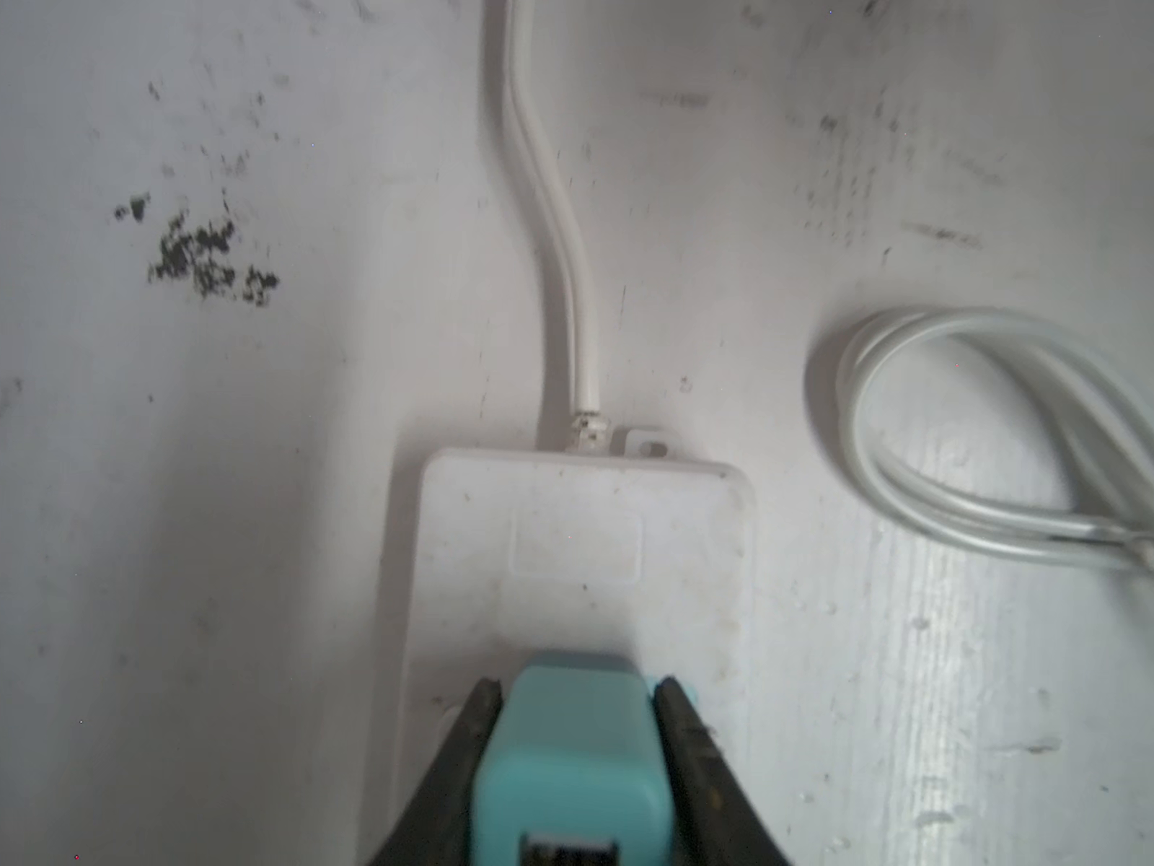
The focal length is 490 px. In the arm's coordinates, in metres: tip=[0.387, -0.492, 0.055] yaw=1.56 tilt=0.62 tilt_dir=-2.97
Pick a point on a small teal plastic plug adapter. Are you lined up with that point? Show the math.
Small teal plastic plug adapter: pixel (575, 757)
Spot straight below the gripper: (570, 703)
Offset right in the image ~ 0.004 m
Offset up in the image ~ 0.005 m, ignoring height (the point only appears below the landing spot because of the viewpoint)
Image right, in the arm's axes = (cos(yaw), sin(yaw)) = (cos(1.56), sin(1.56)) = (0.011, 1.000)
Image up, in the arm's axes = (-sin(yaw), cos(yaw)) = (-1.000, 0.011)
Move = offset right * image right + offset up * image up = 0.004 * (0.011, 1.000) + 0.005 * (-1.000, 0.011) = (-0.005, 0.004) m
New position = tip + move = (0.387, -0.492) + (-0.005, 0.004) = (0.382, -0.488) m
Length of the move = sqrt((-0.005)**2 + 0.004**2) = 0.006 m
Lined up (within 0.02 m)? 0.006 < 0.02, so yes
